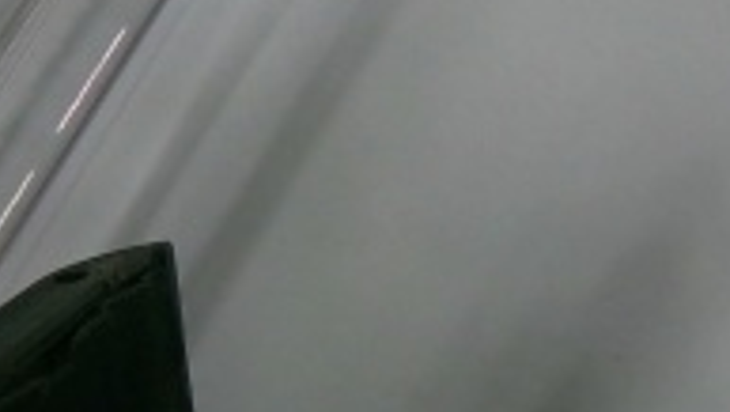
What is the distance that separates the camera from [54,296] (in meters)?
0.083

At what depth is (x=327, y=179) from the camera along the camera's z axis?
166 mm

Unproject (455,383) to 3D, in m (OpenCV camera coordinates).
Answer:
(0.018, 0.035, 0.160)

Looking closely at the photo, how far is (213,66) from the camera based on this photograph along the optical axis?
171mm

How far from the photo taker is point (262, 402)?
163 mm

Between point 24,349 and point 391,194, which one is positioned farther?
point 391,194

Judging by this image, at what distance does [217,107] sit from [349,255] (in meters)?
0.039

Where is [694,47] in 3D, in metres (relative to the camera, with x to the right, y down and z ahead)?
(0.068, -0.033, 0.163)

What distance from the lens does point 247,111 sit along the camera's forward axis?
0.169 metres

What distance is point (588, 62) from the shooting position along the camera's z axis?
0.165m

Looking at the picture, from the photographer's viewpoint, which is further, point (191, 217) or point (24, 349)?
point (191, 217)

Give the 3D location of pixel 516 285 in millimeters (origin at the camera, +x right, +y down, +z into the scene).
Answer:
(30, 16, 161)

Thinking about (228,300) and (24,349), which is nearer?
(24,349)

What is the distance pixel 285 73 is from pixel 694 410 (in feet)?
0.347

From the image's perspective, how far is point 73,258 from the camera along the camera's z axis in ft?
0.554

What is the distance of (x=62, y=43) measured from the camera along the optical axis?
17.4cm

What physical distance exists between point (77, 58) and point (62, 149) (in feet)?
0.059

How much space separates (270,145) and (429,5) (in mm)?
42

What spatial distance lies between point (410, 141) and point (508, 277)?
0.033 m

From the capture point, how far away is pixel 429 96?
0.547ft

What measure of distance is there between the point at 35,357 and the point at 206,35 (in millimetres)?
109
